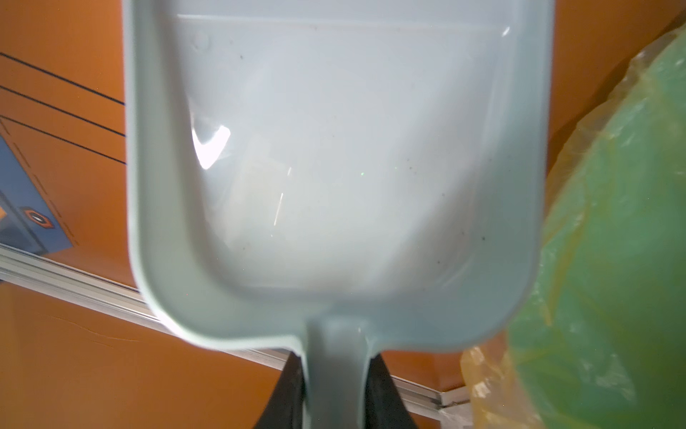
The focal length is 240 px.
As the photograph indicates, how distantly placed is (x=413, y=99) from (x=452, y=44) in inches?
0.82

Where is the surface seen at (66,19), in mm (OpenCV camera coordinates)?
(-205, -137, 183)

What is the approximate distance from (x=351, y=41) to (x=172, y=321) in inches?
3.77

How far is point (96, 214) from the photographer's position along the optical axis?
33.6 cm

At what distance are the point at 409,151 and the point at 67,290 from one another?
2.113ft

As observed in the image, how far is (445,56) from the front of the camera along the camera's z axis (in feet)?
0.278

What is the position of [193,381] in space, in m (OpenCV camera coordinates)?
(-0.264, 0.300, 0.451)

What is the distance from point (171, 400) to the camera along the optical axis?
434 mm

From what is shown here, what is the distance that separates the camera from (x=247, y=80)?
85 millimetres

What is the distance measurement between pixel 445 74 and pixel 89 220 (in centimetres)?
47.5

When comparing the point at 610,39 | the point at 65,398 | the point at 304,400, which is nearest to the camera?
the point at 304,400

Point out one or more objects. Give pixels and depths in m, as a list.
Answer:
- pale blue dustpan (334,148): 0.091 m

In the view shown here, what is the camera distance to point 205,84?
85 millimetres

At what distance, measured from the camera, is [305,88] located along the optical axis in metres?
0.086

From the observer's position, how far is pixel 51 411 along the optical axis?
1.313 ft

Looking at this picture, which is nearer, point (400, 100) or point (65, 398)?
point (400, 100)

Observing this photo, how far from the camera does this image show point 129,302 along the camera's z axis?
1.485ft

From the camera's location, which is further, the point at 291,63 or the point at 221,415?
the point at 221,415
